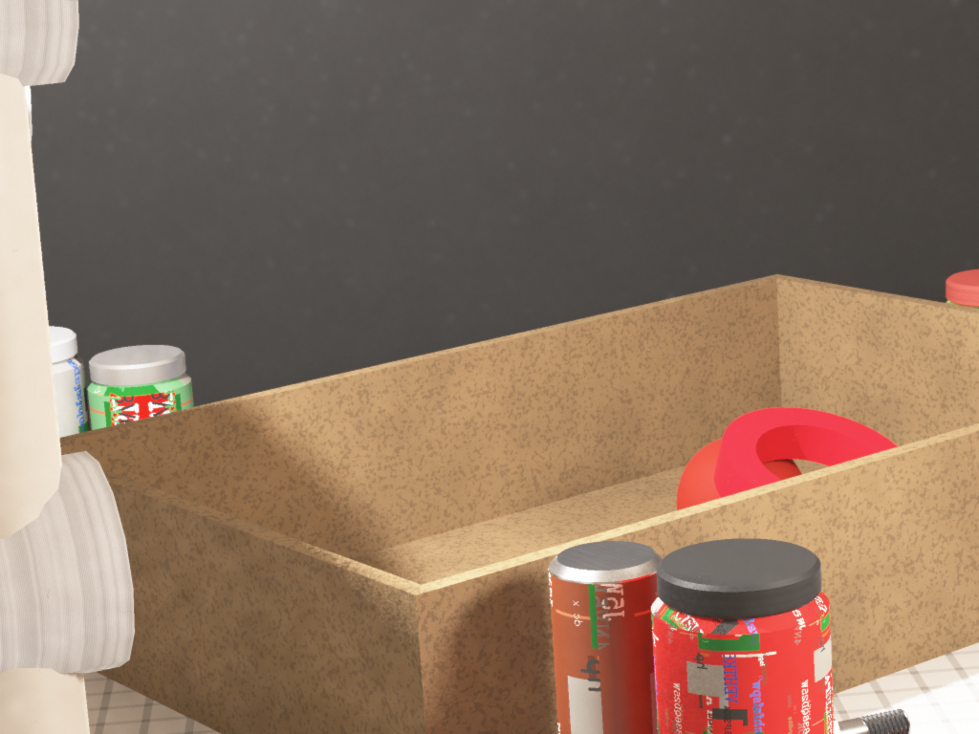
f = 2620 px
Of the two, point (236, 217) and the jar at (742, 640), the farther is point (236, 217).
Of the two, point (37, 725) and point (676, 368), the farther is point (676, 368).
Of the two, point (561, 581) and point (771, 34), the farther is point (771, 34).
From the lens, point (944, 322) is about 1.72m away.
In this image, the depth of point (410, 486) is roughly 1.68m.
